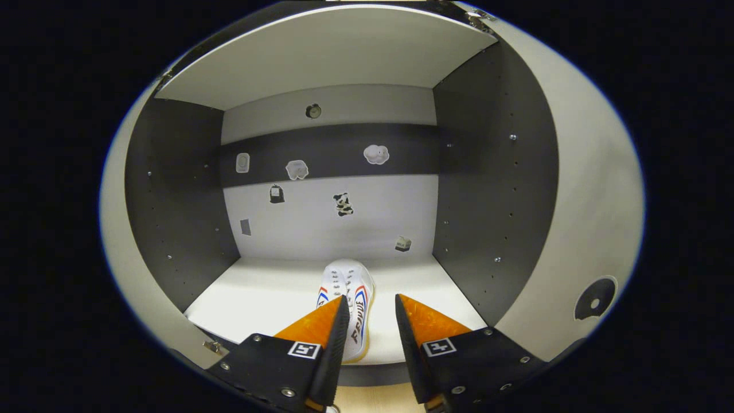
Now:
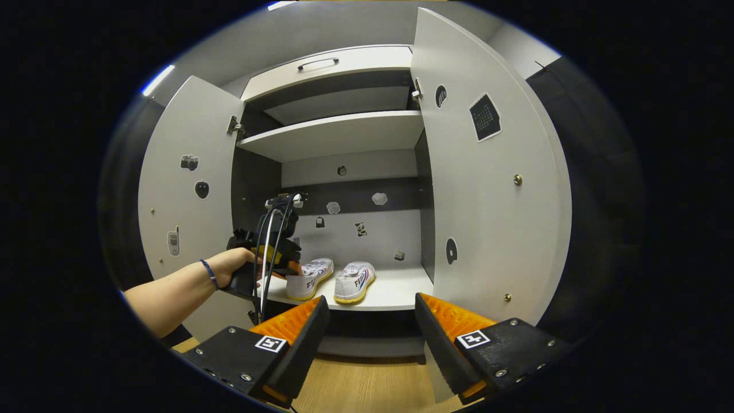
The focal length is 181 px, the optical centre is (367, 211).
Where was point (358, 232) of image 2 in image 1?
[338, 208]
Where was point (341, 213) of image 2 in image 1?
[310, 178]
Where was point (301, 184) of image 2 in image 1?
[250, 136]
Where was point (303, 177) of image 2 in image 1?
[253, 126]
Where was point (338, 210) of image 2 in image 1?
[304, 173]
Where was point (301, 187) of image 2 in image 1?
[249, 140]
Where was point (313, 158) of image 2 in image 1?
[270, 96]
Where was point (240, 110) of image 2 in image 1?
out of view
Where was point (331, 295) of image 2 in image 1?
hidden
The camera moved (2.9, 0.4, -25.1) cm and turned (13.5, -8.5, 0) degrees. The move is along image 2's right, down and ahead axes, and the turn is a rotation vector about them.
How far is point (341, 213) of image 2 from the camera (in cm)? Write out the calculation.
Match in image 1: (310, 178)
Lens distortion: small
Corrected for the turn = (310, 178) rotated by (-13.5, 8.5, 0) degrees = (339, 221)
Shift in y = 221 − 213 = 8 px, too small to triangulate
Depth ≈ 63.7 cm
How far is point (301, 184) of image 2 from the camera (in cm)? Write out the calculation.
Match in image 1: (250, 136)
Lens distortion: too large to triangulate
Depth ≈ 64.6 cm
